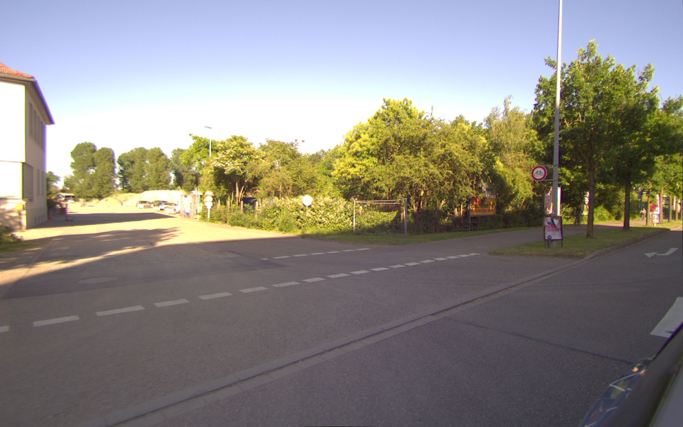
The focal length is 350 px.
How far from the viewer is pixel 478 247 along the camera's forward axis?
13.4 m

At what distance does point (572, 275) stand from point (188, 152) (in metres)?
35.4

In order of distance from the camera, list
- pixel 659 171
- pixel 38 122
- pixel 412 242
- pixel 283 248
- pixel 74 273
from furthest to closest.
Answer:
1. pixel 659 171
2. pixel 38 122
3. pixel 412 242
4. pixel 283 248
5. pixel 74 273

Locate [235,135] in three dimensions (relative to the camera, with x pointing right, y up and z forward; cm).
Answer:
(-797, 564, 2782)

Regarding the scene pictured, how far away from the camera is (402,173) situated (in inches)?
761

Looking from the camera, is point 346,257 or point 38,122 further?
point 38,122

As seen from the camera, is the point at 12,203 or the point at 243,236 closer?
the point at 243,236

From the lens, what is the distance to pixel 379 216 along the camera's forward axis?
21.9 m

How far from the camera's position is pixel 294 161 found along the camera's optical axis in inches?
1215

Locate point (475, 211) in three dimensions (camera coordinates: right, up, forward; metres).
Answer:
(10.68, -0.14, 27.28)

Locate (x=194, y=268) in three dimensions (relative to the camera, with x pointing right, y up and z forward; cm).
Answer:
(-330, -132, 816)

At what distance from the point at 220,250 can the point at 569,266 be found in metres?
10.4

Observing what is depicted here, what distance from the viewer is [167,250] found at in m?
11.6

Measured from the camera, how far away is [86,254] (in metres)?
10.4

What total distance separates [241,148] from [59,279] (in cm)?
2013

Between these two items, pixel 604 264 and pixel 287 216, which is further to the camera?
pixel 287 216

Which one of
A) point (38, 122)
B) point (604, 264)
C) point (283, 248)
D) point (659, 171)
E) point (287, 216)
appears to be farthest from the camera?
point (659, 171)

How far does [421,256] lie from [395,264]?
6.37 feet

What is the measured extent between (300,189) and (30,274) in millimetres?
24419

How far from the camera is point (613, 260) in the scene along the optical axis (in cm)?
1058

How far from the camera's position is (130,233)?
18.2 metres

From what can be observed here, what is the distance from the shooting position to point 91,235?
16618 mm

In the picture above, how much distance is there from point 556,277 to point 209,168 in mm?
24416
